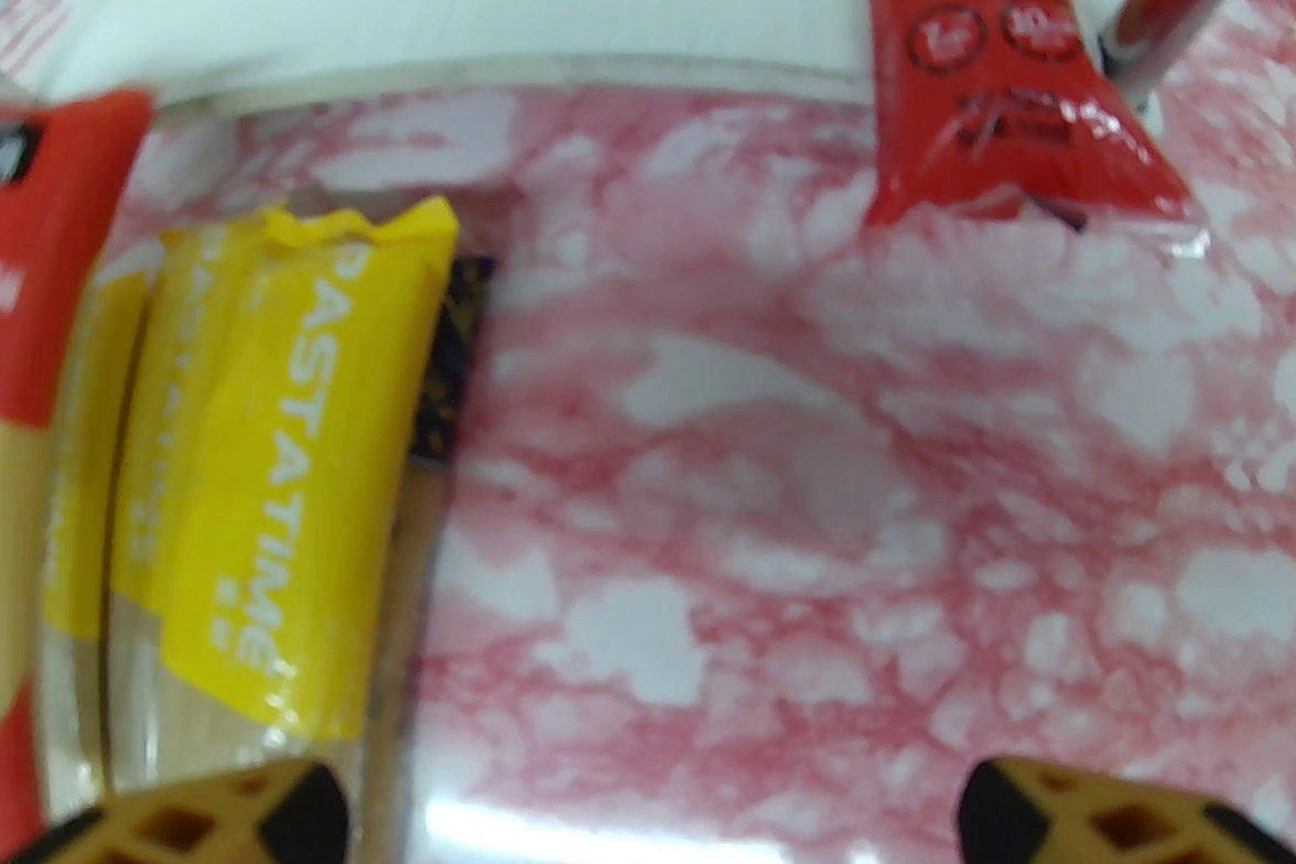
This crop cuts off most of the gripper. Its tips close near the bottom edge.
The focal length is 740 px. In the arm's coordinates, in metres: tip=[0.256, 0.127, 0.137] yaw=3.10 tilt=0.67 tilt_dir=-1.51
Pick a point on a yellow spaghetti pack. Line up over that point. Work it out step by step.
Yellow spaghetti pack: at (272, 590)
Where the gripper would land: (699, 697)
Error right in the picture ≈ -0.116 m
Error up in the picture ≈ 0.032 m
Picture right, in the arm's axes = (cos(yaw), sin(yaw)) = (cos(3.10), sin(3.10)) = (-0.999, 0.042)
Picture up, in the arm's axes = (-sin(yaw), cos(yaw)) = (-0.042, -0.999)
Move = error right * picture right + error up * picture up = -0.116 * (-0.999, 0.042) + 0.032 * (-0.042, -0.999) = (0.115, -0.037) m
Target = tip + move = (0.256, 0.127) + (0.115, -0.037) = (0.371, 0.090) m
Length of the move = sqrt(0.115^2 + (-0.037)^2) = 0.121 m
Lined up already (within 0.02 m)? 0.121 >= 0.02, so no
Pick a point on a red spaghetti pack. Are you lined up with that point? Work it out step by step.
Red spaghetti pack: at (997, 116)
Where the gripper would land: (699, 697)
Error right in the picture ≈ 0.073 m
Error up in the picture ≈ 0.129 m
Picture right, in the arm's axes = (cos(yaw), sin(yaw)) = (cos(3.10), sin(3.10)) = (-0.999, 0.042)
Picture up, in the arm's axes = (-sin(yaw), cos(yaw)) = (-0.042, -0.999)
Move = error right * picture right + error up * picture up = 0.073 * (-0.999, 0.042) + 0.129 * (-0.042, -0.999) = (-0.078, -0.126) m
Target = tip + move = (0.256, 0.127) + (-0.078, -0.126) = (0.178, 0.001) m
Length of the move = sqrt((-0.078)^2 + (-0.126)^2) = 0.148 m
Lined up (within 0.02 m)? 0.148 >= 0.02, so no
